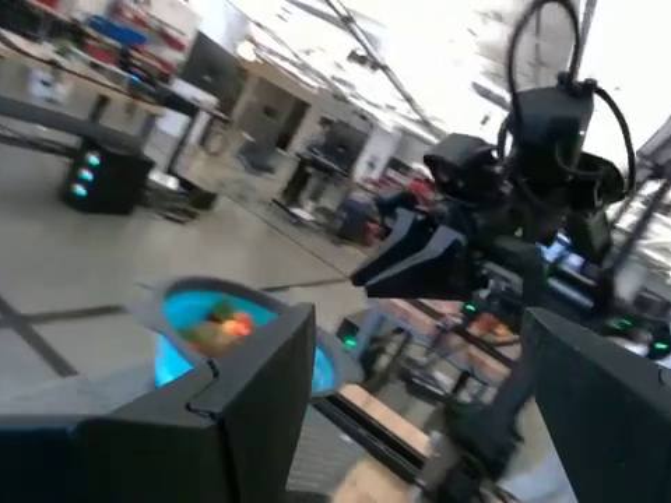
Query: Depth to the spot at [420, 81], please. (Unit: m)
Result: Approximately 4.97 meters.
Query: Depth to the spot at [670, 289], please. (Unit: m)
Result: Approximately 4.08 meters.
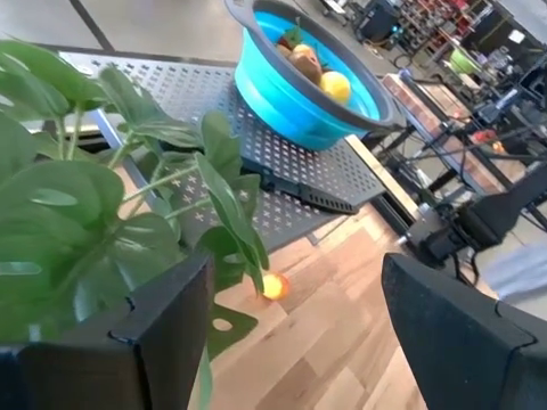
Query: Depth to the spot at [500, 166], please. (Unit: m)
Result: Approximately 1.74 meters.
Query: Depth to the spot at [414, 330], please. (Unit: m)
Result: Approximately 0.09 meters.
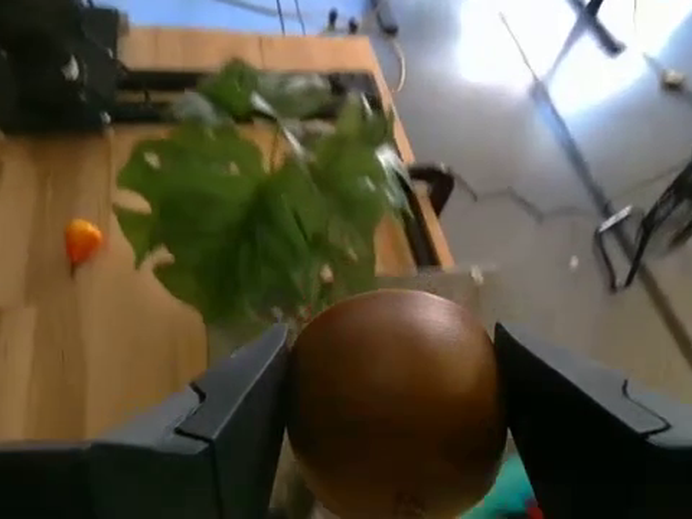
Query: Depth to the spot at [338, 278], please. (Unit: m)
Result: Approximately 0.29 meters.
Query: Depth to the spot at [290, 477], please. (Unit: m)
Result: Approximately 0.25 meters.
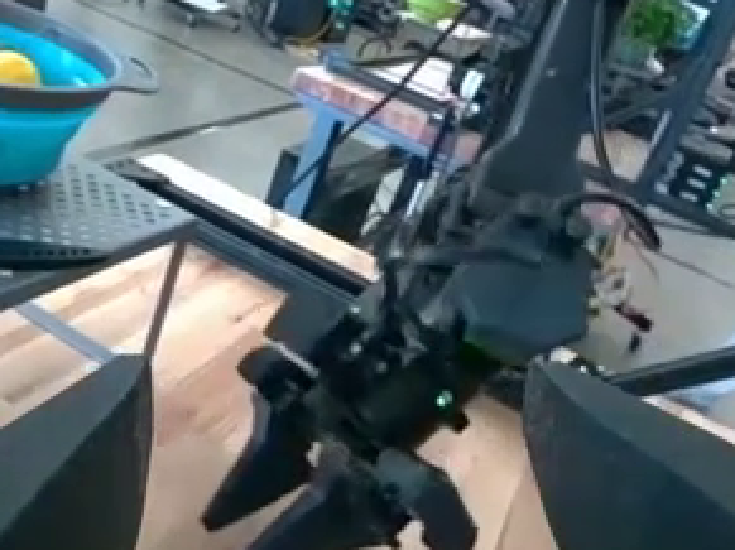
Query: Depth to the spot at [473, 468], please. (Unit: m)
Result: Approximately 0.66 meters.
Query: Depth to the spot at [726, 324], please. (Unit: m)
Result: Approximately 3.65 meters.
